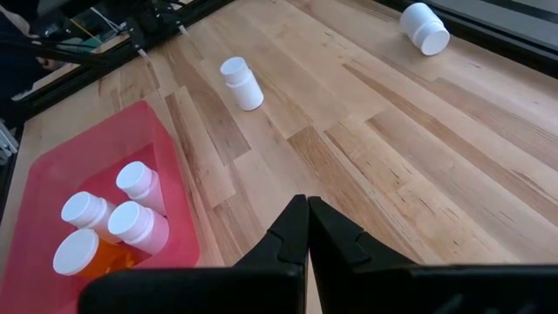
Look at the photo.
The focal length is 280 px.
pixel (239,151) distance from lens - 15.0 in
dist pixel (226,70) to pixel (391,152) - 9.2 in
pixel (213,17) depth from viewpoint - 25.8 in
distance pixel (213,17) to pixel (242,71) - 14.5 in
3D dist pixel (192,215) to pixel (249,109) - 6.8 in
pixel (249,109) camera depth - 16.6 in
